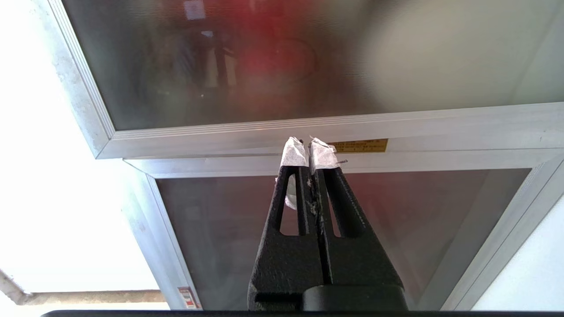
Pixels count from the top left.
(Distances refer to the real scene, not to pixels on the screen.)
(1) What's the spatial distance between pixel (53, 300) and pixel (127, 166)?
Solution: 93.5 centimeters
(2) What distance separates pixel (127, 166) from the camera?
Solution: 37.1 centimeters
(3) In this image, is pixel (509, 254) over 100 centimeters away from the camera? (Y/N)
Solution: N
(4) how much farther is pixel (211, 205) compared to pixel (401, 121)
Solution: 7.2 centimeters
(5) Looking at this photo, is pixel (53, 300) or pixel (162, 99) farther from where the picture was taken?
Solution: pixel (53, 300)
